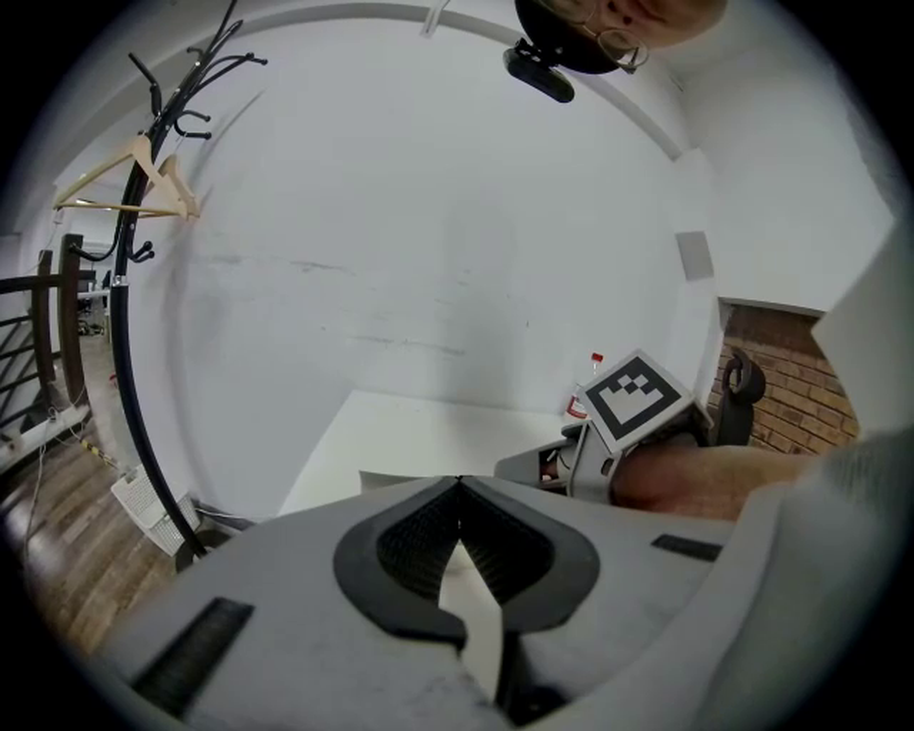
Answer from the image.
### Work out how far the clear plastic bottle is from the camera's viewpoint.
Estimated at 57.8 cm.

